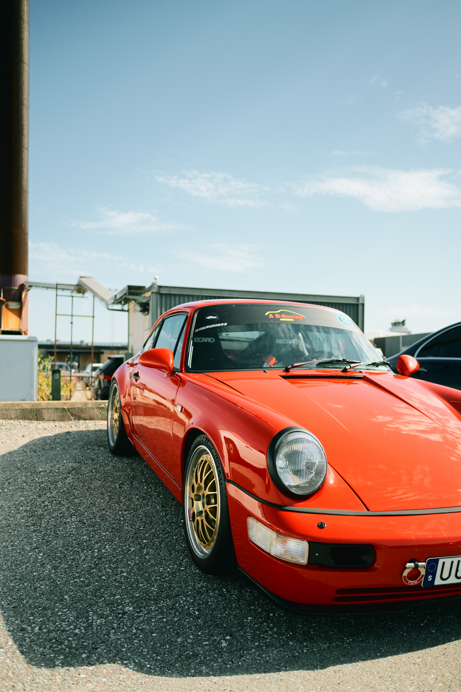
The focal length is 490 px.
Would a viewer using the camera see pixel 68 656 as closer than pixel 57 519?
Yes

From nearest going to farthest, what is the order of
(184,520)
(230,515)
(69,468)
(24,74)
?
(230,515)
(184,520)
(69,468)
(24,74)

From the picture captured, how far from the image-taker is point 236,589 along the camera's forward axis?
7.62ft

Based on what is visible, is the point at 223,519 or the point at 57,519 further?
the point at 57,519

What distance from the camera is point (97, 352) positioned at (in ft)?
250

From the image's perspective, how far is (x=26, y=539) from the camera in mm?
2898

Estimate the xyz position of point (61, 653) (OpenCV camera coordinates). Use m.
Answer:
(-0.62, 1.13, 1.80)

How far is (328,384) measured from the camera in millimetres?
2658

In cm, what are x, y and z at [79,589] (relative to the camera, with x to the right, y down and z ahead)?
(-71, 114, 229)

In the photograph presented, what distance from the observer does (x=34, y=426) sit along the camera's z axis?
6.51 meters

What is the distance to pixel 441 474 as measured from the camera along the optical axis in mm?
1989

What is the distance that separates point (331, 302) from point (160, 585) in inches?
616

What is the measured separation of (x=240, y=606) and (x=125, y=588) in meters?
0.56

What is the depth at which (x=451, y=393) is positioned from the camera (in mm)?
2756

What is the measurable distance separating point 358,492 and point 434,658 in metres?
0.64

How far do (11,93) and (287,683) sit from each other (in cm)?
1846

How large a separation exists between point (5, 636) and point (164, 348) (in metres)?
1.97

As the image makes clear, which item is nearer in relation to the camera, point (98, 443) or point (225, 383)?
point (225, 383)

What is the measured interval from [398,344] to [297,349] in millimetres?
31482

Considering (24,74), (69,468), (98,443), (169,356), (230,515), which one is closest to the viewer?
(230,515)

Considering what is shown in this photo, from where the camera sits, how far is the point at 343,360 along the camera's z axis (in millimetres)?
3041

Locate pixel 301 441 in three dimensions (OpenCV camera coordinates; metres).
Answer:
(0.28, 0.38, 1.95)

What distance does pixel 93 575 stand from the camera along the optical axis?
8.00 feet
